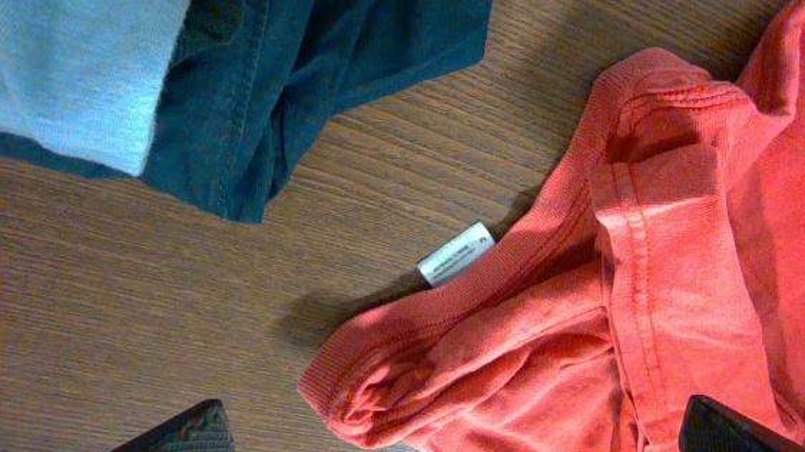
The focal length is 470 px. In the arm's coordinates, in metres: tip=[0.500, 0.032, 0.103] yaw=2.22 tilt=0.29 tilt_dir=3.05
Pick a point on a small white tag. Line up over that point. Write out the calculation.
Small white tag: at (444, 265)
Spot straight below the gripper: (409, 276)
Error right in the image ≈ 0.015 m
Error up in the image ≈ 0.005 m
Image right, in the arm's axes = (cos(yaw), sin(yaw)) = (cos(2.22), sin(2.22)) = (-0.605, 0.797)
Image up, in the arm's axes = (-sin(yaw), cos(yaw)) = (-0.797, -0.605)
Move = error right × image right + error up × image up = 0.015 × (-0.605, 0.797) + 0.005 × (-0.797, -0.605) = (-0.013, 0.009) m
Goal = tip + move = (0.500, 0.032) + (-0.013, 0.009) = (0.487, 0.041) m
Distance to move = √((-0.013)² + 0.009²) = 0.016 m
Lined up before the move (within 0.02 m)? 0.016 < 0.02, so yes
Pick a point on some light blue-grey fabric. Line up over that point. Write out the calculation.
Light blue-grey fabric: at (83, 47)
Spot straight below the gripper: (409, 276)
Error right in the image ≈ -0.075 m
Error up in the image ≈ 0.075 m
Image right, in the arm's axes = (cos(yaw), sin(yaw)) = (cos(2.22), sin(2.22)) = (-0.605, 0.797)
Image up, in the arm's axes = (-sin(yaw), cos(yaw)) = (-0.797, -0.605)
Move = error right × image right + error up × image up = -0.075 × (-0.605, 0.797) + 0.075 × (-0.797, -0.605) = (-0.014, -0.105) m
Goal = tip + move = (0.500, 0.032) + (-0.014, -0.105) = (0.486, -0.073) m
Distance to move = √((-0.014)² + (-0.105)²) = 0.106 m
Lined up before the move (within 0.02 m)? 0.106 ≥ 0.02, so no
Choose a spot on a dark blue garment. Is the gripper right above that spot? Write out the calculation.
Dark blue garment: at (281, 62)
Spot straight below the gripper: (409, 276)
Error right in the image ≈ -0.040 m
Error up in the image ≈ 0.079 m
Image right, in the arm's axes = (cos(yaw), sin(yaw)) = (cos(2.22), sin(2.22)) = (-0.605, 0.797)
Image up, in the arm's axes = (-sin(yaw), cos(yaw)) = (-0.797, -0.605)
Move = error right × image right + error up × image up = -0.040 × (-0.605, 0.797) + 0.079 × (-0.797, -0.605) = (-0.039, -0.080) m
Goal = tip + move = (0.500, 0.032) + (-0.039, -0.080) = (0.461, -0.048) m
Distance to move = √((-0.039)² + (-0.080)²) = 0.089 m
Lined up (within 0.02 m)? 0.089 ≥ 0.02, so no
